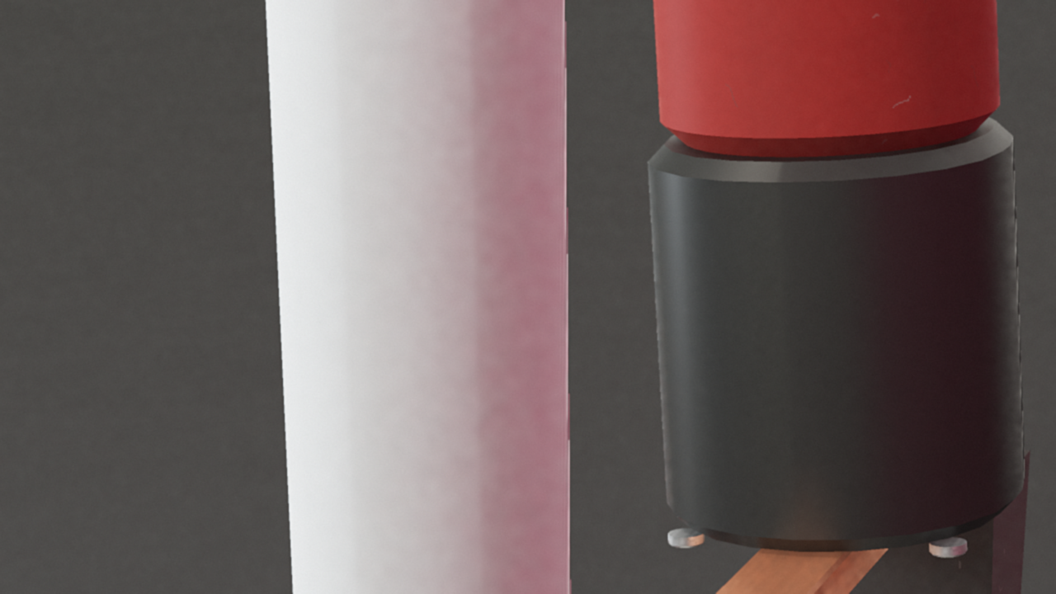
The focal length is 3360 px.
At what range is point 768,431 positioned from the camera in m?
0.446

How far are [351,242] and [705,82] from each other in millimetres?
267

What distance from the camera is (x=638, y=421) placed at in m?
1.722

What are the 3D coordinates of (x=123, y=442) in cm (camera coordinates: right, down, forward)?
(-20.9, 7.5, 174.1)

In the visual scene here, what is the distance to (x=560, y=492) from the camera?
74.6 centimetres

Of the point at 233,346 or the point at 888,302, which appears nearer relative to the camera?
the point at 888,302

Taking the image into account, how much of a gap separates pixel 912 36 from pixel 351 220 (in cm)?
27.9

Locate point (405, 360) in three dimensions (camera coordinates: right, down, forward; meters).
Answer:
(-0.026, 0.014, 0.711)

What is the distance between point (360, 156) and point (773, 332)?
26.4 centimetres

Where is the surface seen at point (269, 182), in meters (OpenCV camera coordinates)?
(-0.184, -0.081, 2.390)

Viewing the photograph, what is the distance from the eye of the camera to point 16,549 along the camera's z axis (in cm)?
157.1

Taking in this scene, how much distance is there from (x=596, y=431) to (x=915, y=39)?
127.4 cm

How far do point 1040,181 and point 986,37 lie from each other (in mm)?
1815

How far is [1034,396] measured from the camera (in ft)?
5.658

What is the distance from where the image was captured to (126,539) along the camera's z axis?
5.170ft

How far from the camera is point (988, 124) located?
46.0 centimetres

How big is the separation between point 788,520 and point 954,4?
0.072 metres

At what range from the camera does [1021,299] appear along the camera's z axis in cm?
192.5

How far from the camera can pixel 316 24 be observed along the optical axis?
68.9 centimetres

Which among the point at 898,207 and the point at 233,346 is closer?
the point at 898,207
